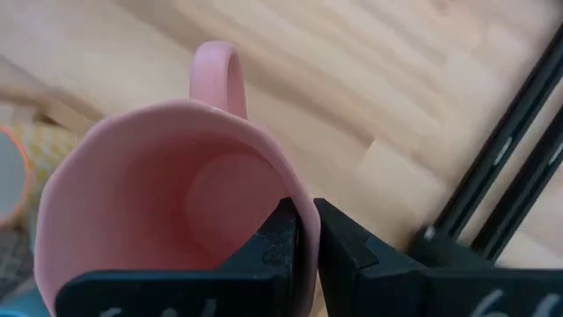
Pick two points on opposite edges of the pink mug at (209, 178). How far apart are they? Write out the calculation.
Physical size ≈ 7.6 cm
Edges: (50, 178), (298, 178)
Size in pixels = 298 - 50 = 248 px
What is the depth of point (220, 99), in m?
0.11
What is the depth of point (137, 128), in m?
0.10
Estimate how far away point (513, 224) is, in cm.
32.9
